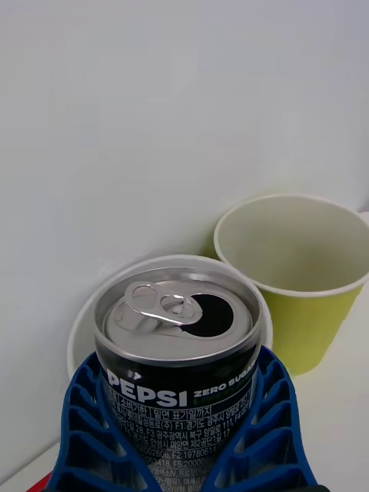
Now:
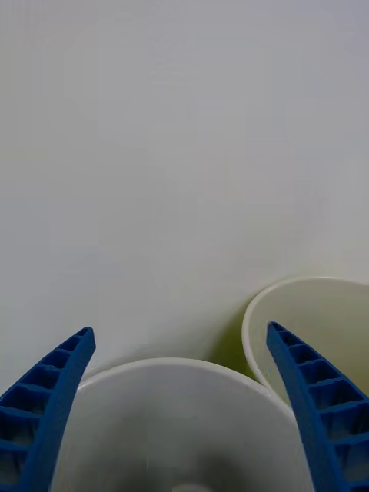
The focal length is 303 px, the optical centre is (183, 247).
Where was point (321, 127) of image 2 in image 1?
[256, 85]
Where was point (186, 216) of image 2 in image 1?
[163, 164]
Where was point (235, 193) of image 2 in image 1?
[196, 144]
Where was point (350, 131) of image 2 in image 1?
[283, 82]
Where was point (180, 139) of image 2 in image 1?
[151, 115]
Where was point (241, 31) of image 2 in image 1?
[181, 33]
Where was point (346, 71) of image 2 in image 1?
[270, 38]
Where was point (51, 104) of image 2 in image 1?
[73, 111]
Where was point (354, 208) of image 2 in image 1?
[298, 140]
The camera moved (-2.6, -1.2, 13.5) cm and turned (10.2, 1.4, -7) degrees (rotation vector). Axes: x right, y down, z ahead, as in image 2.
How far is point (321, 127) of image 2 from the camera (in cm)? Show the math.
Match in image 1: (256, 85)
Lens distortion: small
With the camera's turn undone = (256, 85) rotated by (-10.2, -1.4, 7) degrees = (258, 158)
Disparity in x = 258 - 321 = -63 px
Pixels from centre = 258 - 183 = 75 px
Depth = (focal length × move right - pixels from centre × move ahead) / disparity = (303 × (-2.6) - 75 × 13.5) / (-63) = (-787.8 - 1012.5) / (-63) = -1800.3 / (-63) = 28.6 cm
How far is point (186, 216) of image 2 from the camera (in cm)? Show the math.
Match in image 1: (163, 164)
Lens distortion: small
With the camera's turn undone = (163, 164) rotated by (-10.2, -1.4, 7) degrees = (163, 217)
Disparity in x = 163 - 186 = -23 px
Pixels from centre = 163 - 183 = -20 px
Depth = (focal length × move right - pixels from centre × move ahead) / disparity = (303 × (-2.6) - (-20) × 13.5) / (-23) = (-787.8 - (-270)) / (-23) = -517.8 / (-23) = 22.5 cm
